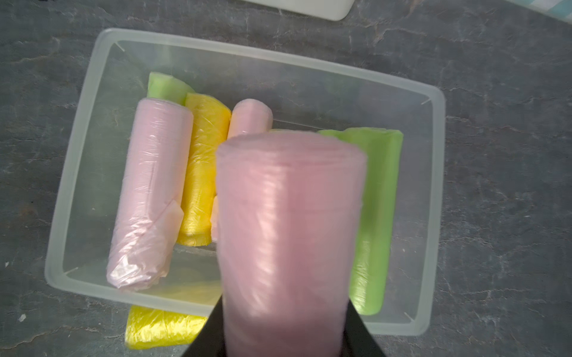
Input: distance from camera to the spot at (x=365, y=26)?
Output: 278 millimeters.
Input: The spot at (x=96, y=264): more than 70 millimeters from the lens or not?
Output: Yes.
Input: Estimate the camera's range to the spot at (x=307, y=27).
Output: 272 millimeters.
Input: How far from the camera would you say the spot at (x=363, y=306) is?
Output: 162 millimeters.
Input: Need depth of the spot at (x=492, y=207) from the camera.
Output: 267 millimeters.
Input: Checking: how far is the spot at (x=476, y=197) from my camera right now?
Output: 267 millimeters.
